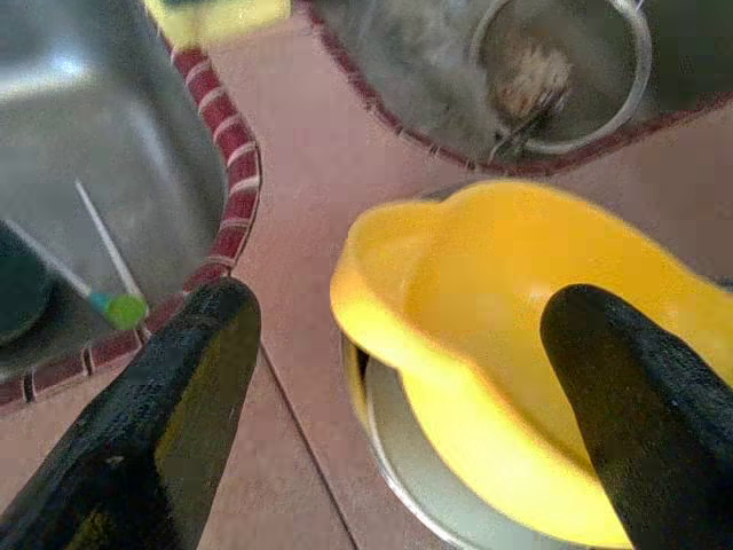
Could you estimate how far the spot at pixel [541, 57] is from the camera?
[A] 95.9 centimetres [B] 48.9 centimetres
[B] 48.9 centimetres
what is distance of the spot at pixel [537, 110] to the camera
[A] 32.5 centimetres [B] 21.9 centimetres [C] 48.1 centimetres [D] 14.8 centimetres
[C] 48.1 centimetres
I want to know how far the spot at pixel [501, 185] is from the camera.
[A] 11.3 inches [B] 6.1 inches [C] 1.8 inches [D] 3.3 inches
[B] 6.1 inches
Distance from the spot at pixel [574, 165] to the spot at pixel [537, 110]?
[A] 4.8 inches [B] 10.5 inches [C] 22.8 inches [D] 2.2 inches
[B] 10.5 inches
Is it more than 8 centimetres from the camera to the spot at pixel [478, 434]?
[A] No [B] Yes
[B] Yes
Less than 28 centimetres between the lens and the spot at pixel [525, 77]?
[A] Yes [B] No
[B] No
